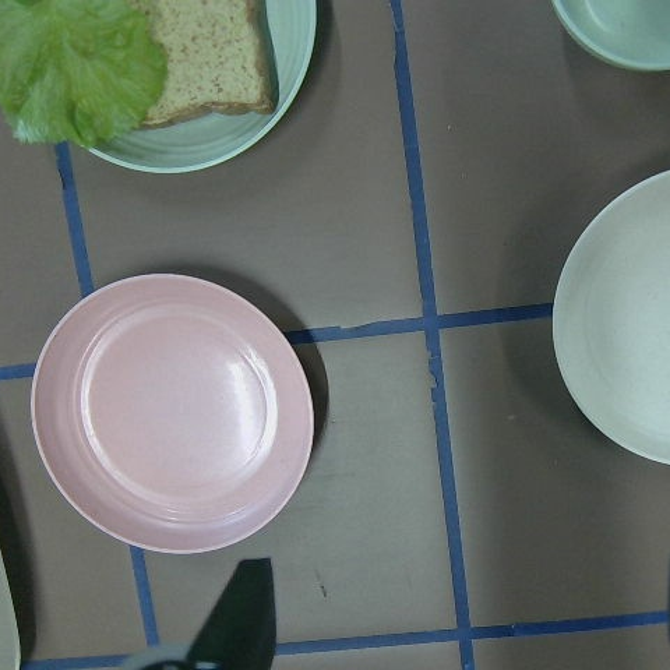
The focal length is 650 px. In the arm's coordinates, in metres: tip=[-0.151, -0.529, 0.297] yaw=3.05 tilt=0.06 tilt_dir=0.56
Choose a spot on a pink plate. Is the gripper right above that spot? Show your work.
Pink plate: at (172, 415)
Where the gripper would land: (454, 356)
Error right in the picture ≈ -0.209 m
Error up in the picture ≈ -0.043 m
Picture right, in the arm's axes = (cos(yaw), sin(yaw)) = (cos(3.05), sin(3.05)) = (-0.996, 0.091)
Picture up, in the arm's axes = (-sin(yaw), cos(yaw)) = (-0.091, -0.996)
Move = error right × picture right + error up × picture up = -0.209 × (-0.996, 0.091) + (-0.043) × (-0.091, -0.996) = (0.212, 0.024) m
Target = tip + move = (-0.151, -0.529) + (0.212, 0.024) = (0.061, -0.505) m
Length of the move = √(0.212² + 0.024²) = 0.213 m
Lined up (within 0.02 m)? 0.213 ≥ 0.02, so no
